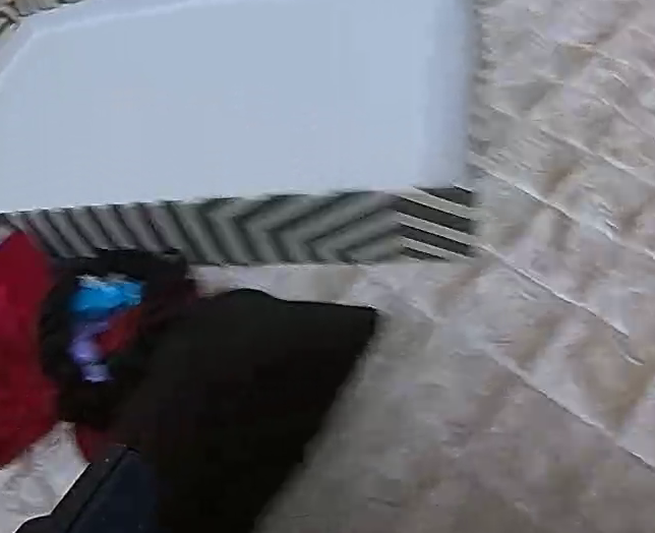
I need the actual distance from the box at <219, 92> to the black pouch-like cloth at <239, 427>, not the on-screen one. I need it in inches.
7.9 in
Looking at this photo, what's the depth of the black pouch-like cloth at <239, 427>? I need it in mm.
155 mm
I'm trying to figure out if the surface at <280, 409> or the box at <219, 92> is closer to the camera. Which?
the surface at <280, 409>
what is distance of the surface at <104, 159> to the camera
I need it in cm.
29.2 cm
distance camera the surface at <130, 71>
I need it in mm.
342 mm
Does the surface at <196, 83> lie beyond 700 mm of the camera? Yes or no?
no
